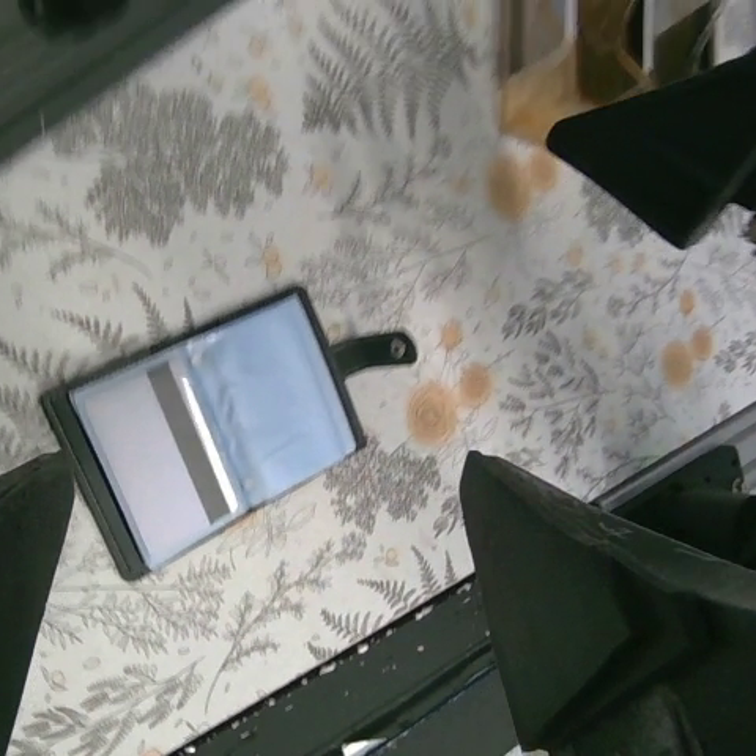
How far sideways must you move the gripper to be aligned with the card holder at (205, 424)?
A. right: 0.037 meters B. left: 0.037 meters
B
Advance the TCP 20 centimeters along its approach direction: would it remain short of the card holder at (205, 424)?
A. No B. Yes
A
